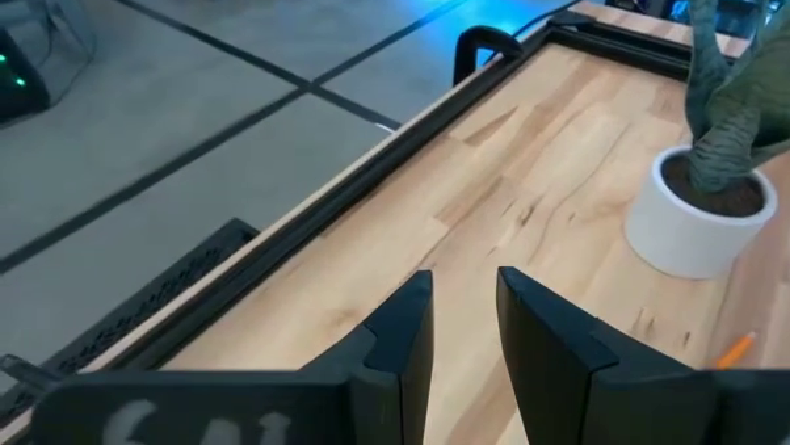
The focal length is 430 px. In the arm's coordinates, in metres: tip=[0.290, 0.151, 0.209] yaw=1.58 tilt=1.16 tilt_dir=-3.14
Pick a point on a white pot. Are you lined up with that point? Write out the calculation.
White pot: pixel (696, 215)
Where the gripper would land, going straight down: below the picture
Offset right in the picture: about 0.197 m
Offset up in the picture: about 0.165 m
Picture right, in the arm's axes = (cos(yaw), sin(yaw)) = (cos(1.58), sin(1.58)) = (-0.009, 1.000)
Picture up, in the arm's axes = (-sin(yaw), cos(yaw)) = (-1.000, -0.009)
Move = offset right * picture right + offset up * picture up = 0.197 * (-0.009, 1.000) + 0.165 * (-1.000, -0.009) = (-0.167, 0.196) m
Target = tip + move = (0.290, 0.151) + (-0.167, 0.196) = (0.123, 0.347) m
Length of the move = sqrt((-0.167)^2 + 0.196^2) = 0.257 m
Lined up (within 0.02 m)? 0.257 >= 0.02, so no
